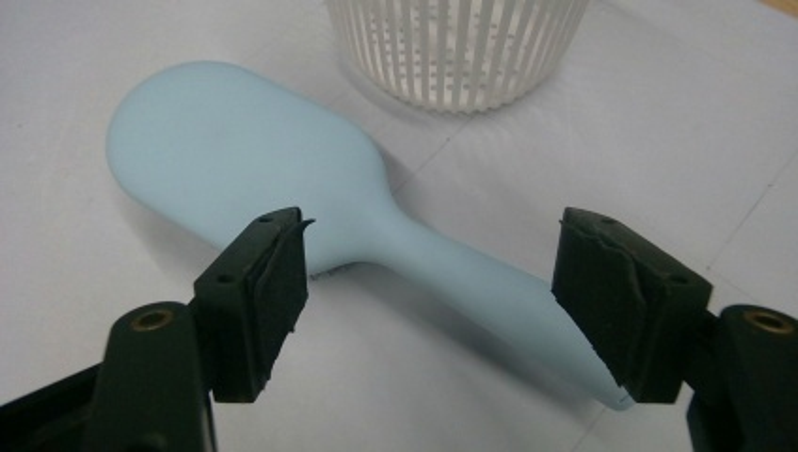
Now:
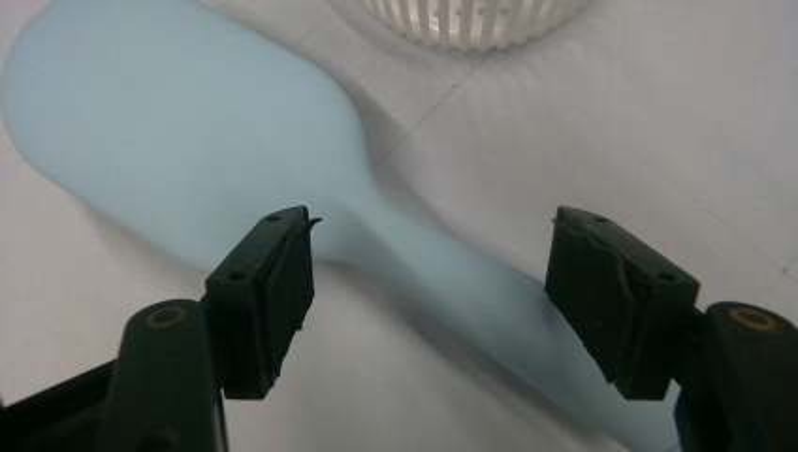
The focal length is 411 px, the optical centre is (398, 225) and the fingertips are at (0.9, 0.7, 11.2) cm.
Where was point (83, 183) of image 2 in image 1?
[161, 201]
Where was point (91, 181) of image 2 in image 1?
[168, 199]
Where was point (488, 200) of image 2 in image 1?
[481, 222]
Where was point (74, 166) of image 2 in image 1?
[155, 188]
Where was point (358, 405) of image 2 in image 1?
[380, 391]
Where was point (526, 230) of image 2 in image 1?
[513, 244]
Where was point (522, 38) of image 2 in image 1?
[497, 104]
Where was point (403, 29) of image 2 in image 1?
[408, 98]
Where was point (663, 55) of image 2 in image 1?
[602, 115]
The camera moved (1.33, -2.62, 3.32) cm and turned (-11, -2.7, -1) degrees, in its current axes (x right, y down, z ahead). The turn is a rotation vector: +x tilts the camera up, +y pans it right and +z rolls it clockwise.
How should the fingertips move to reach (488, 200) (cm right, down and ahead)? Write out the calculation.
Same point in image 1: (481, 222)
Lens distortion: small
Corrected for the turn = (481, 222) rotated by (11, 2.7, 1) degrees = (504, 143)
Parallax in y = 143 - 200 = -57 px
Pixels from centre = 143 - 225 = -82 px
Depth = (focal length × move down - pixels from centre × move ahead) / parallax = (411 × (-2.62) - (-82) × 3.32) / (-57) = (-1076.82 - (-272.24)) / (-57) = -804.58 / (-57) = 14.1 cm
Right of the camera = (x - centre x) × depth / focal length = (488 - 398) × 14.1 / 411 = 3.1 cm
Down from the camera = (y - centre y) × depth / focal length = (200 - 225) × 14.1 / 411 = -0.9 cm
Offset = (right, down, depth) - fingertips = (3.1, -0.9, 14.1) - (0.9, 0.7, 11.2) = (2.2, -1.6, 2.9) cm
Between the fingers? no
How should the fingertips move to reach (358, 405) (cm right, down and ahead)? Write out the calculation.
Same point in image 1: (380, 391)
Lens distortion: small
Corrected for the turn = (380, 391) rotated by (11, 2.7, 1) degrees = (398, 305)
Parallax in y = 305 - 405 = -100 px
Pixels from centre = 305 - 225 = 80 px
Depth = (focal length × move down - pixels from centre × move ahead) / parallax = (411 × (-2.62) - 80 × 3.32) / (-100) = (-1076.82 - 265.6) / (-100) = -1342.42 / (-100) = 13.4 cm
Right of the camera = (x - centre x) × depth / focal length = (358 - 398) × 13.4 / 411 = -1.3 cm
Down from the camera = (y - centre y) × depth / focal length = (405 - 225) × 13.4 / 411 = 5.9 cm
Offset = (right, down, depth) - fingertips = (-1.3, 5.9, 13.4) - (0.9, 0.7, 11.2) = (-2.2, 5.2, 2.2) cm
Between the fingers? no
